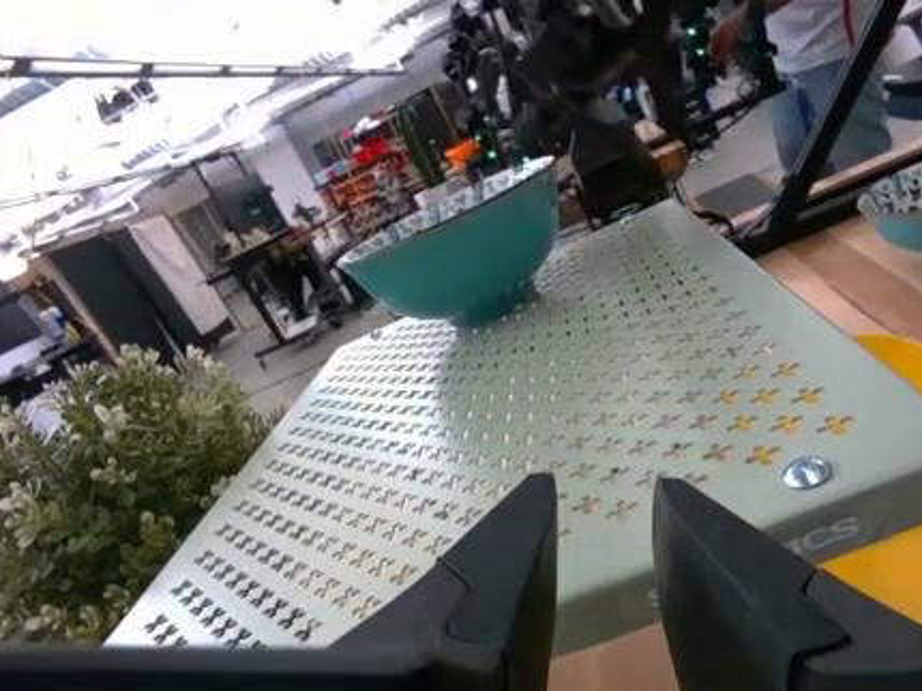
Gripper stays still; the teal-sided bowl near (447, 267) moves. Left or right in the image to align?

right

Which horizontal direction does the teal-sided bowl near (447, 267) take toward the leafy plant in this image, right or left?

left

Should the teal-sided bowl near (447, 267) go down or up in the frame in order to reach the leafy plant?

down

